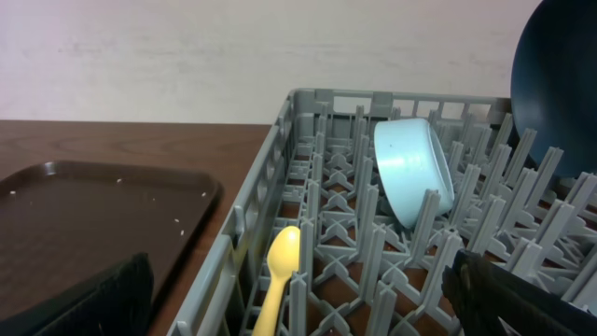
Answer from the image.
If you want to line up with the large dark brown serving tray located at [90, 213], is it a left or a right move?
left
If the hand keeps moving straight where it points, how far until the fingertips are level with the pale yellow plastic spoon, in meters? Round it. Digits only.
0.14
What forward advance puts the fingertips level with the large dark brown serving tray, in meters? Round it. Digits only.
0.24
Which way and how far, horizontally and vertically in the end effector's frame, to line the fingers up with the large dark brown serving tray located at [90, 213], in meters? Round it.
0.26 left; 0.14 down
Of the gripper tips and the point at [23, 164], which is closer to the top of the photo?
The point at [23, 164].
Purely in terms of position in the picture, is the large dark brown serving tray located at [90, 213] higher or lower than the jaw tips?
Higher.
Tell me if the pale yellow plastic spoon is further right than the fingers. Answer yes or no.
No.
